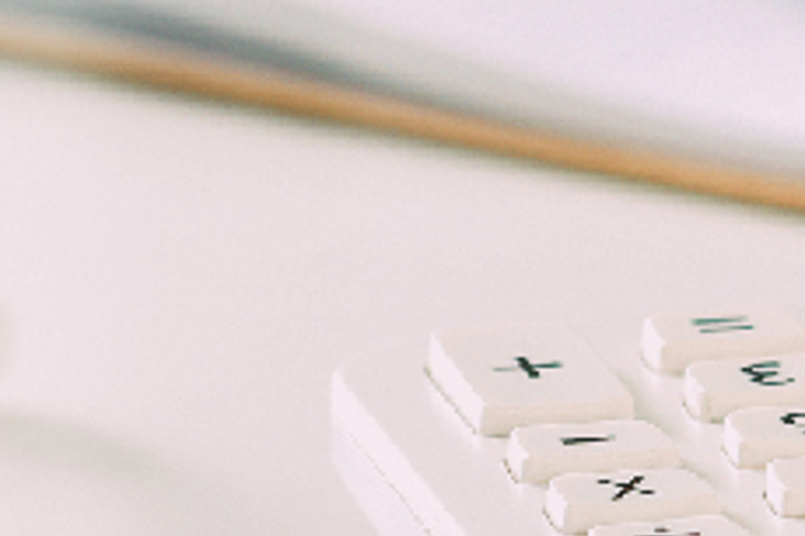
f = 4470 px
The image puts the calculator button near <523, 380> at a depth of 41.4 cm.
